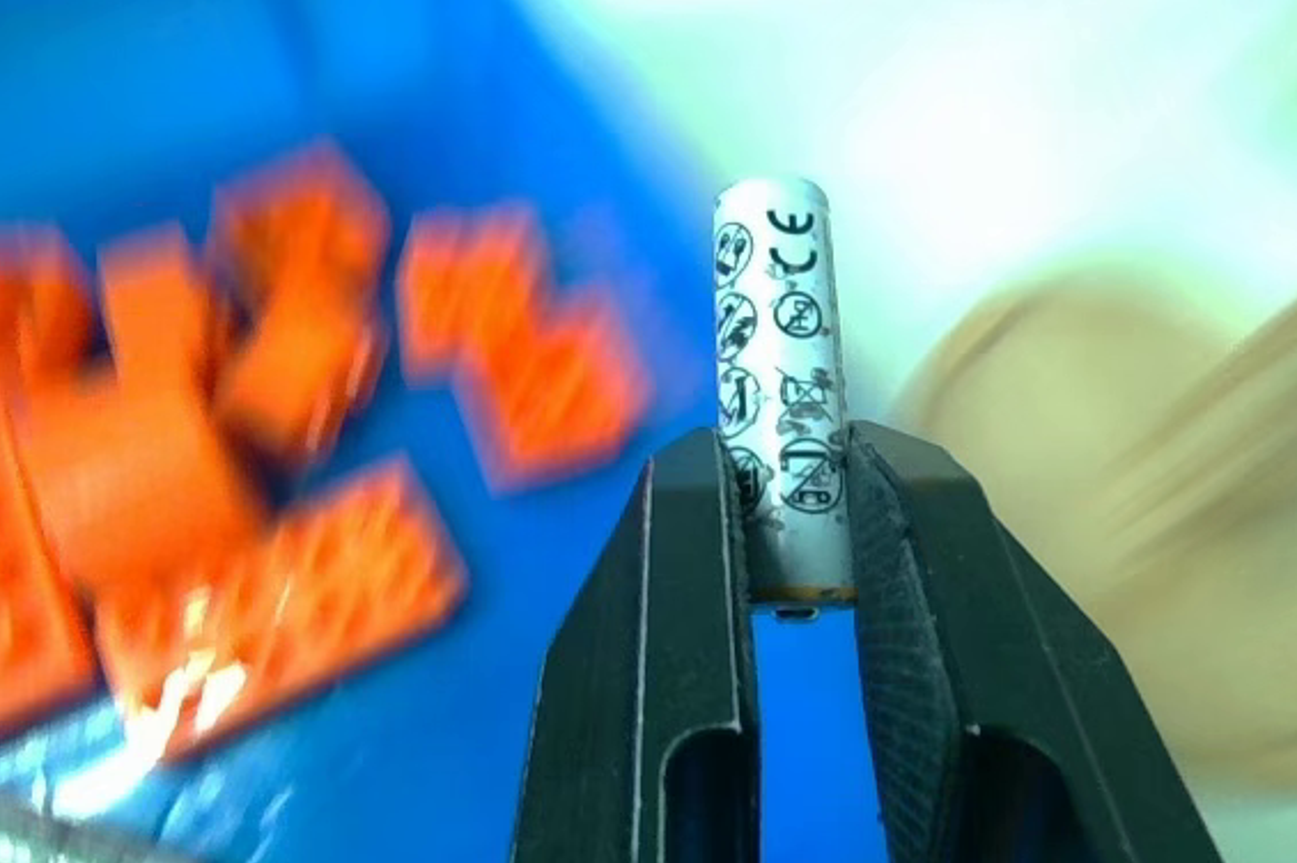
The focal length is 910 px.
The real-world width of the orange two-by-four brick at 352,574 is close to 3 cm.
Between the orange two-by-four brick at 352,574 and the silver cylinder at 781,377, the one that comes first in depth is the silver cylinder.
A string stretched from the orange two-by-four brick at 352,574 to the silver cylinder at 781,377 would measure 12 cm.
